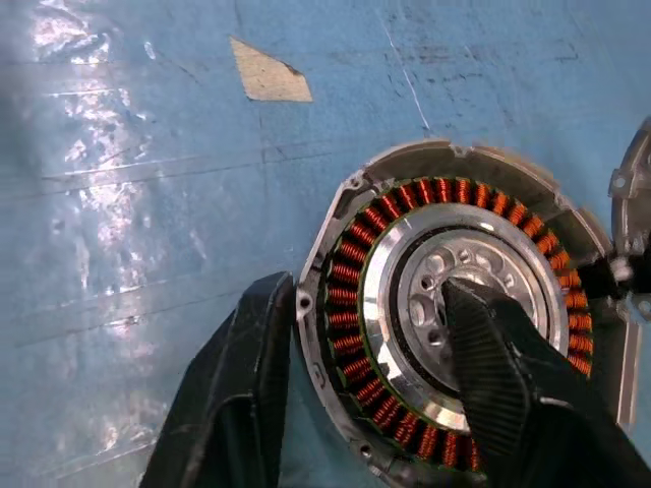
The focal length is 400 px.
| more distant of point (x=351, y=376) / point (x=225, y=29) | point (x=225, y=29) |
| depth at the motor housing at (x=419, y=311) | 0.102 m |
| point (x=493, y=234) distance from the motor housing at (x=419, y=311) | 0.032 m |
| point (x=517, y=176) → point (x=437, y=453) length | 0.081 m |
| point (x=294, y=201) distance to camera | 0.129 m |
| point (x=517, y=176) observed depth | 0.121 m |
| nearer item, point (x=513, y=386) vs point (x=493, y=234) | point (x=513, y=386) |
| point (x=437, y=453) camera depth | 0.094 m |
